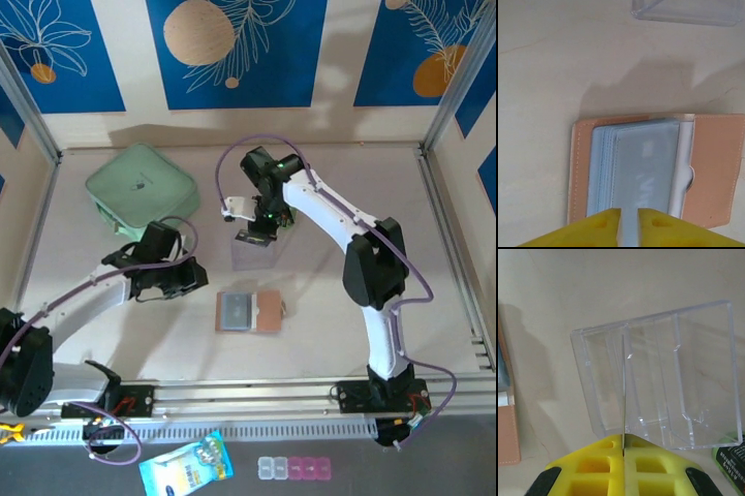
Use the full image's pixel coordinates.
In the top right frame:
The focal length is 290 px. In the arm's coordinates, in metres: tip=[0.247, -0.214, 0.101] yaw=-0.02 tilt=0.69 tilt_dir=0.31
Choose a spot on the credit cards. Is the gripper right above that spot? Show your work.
Credit cards: at (643, 171)
Where the gripper would land: (534, 150)
Error right in the image ≈ 0.066 m
Error up in the image ≈ -0.027 m
Image right, in the arm's axes = (cos(yaw), sin(yaw)) = (cos(-0.02), sin(-0.02)) = (1.000, -0.020)
Image up, in the arm's axes = (-sin(yaw), cos(yaw)) = (0.020, 1.000)
Move = error right × image right + error up × image up = 0.066 × (1.000, -0.020) + (-0.027) × (0.020, 1.000) = (0.065, -0.028) m
New position = tip + move = (0.247, -0.214) + (0.065, -0.028) = (0.312, -0.242) m
Distance to move = √(0.065² + (-0.028)²) = 0.071 m
Lined up (within 0.02 m)? 0.071 ≥ 0.02, so no
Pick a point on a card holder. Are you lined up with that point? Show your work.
Card holder: at (719, 168)
Where the gripper would land: (534, 150)
Error right in the image ≈ 0.148 m
Error up in the image ≈ -0.047 m
Image right, in the arm's axes = (cos(yaw), sin(yaw)) = (cos(-0.02), sin(-0.02)) = (1.000, -0.020)
Image up, in the arm's axes = (-sin(yaw), cos(yaw)) = (0.020, 1.000)
Move = error right × image right + error up × image up = 0.148 × (1.000, -0.020) + (-0.047) × (0.020, 1.000) = (0.147, -0.050) m
New position = tip + move = (0.247, -0.214) + (0.147, -0.050) = (0.394, -0.264) m
Distance to move = √(0.147² + (-0.050)²) = 0.155 m
Lined up (within 0.02 m)? 0.155 ≥ 0.02, so no
